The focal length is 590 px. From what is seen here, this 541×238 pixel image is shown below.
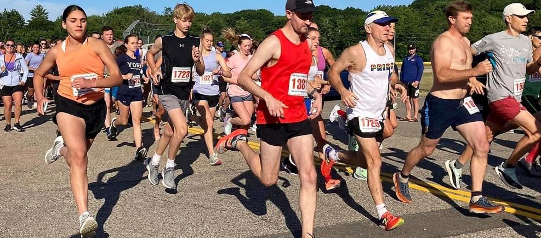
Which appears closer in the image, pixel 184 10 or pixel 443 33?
pixel 443 33

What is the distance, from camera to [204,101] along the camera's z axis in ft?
27.1

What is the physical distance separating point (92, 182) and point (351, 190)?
3077 mm

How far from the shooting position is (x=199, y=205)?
592cm

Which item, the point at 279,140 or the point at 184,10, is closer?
the point at 279,140

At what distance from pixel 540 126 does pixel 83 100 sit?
482 cm

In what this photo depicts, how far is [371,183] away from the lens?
5.19 meters

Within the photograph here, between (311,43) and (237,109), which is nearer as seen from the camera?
(311,43)

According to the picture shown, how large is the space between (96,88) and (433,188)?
12.4ft

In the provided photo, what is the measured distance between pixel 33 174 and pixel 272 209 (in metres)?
3.55

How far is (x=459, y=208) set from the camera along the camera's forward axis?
18.7 ft

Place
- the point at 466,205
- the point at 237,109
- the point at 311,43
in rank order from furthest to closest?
the point at 237,109, the point at 311,43, the point at 466,205

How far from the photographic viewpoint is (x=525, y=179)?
7000 mm

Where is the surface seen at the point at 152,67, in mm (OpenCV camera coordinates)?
(-1477, -643, 7342)

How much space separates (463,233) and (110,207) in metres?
3.36

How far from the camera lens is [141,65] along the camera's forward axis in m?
10.5

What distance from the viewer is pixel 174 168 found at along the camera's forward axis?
22.1 feet

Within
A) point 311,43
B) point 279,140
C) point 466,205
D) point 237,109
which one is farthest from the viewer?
point 237,109

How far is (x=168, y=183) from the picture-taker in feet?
21.5

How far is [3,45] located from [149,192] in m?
12.4

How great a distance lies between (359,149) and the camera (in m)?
5.46

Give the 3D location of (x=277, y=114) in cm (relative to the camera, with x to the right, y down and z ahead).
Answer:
(5, -3, 418)

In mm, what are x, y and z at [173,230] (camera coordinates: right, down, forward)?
(-836, 957, 5045)
